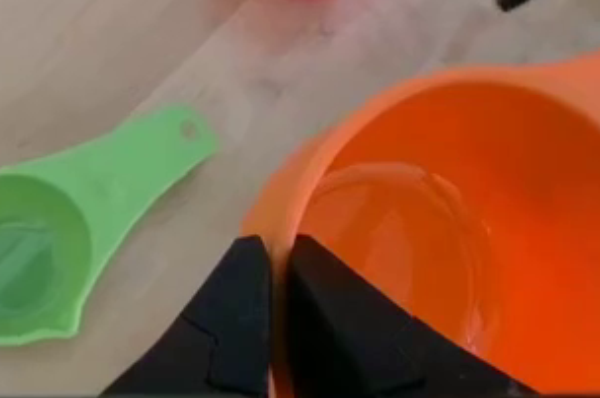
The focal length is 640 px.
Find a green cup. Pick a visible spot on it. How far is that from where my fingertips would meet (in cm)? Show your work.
Where the fingertips would meet: at (272, 267), depth ≈ 11.0 cm
Green cup: at (24, 229), depth ≈ 25.4 cm
Ahead = object depth - fingertip depth = 25.4 - 11.0 = 14.4 cm
Right of the fingertips ≈ -8.5 cm
Down from the fingertips ≈ 1.0 cm
Total distance = sqrt(ahead^2 + right^2 + down^2) = sqrt(14.4^2 + (-8.5)^2 + 1.0^2) = 16.8 cm
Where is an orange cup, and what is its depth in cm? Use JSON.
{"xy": [520, 190], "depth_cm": 13.9}
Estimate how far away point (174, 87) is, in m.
0.303
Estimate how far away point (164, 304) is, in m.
0.267
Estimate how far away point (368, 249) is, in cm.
14.3
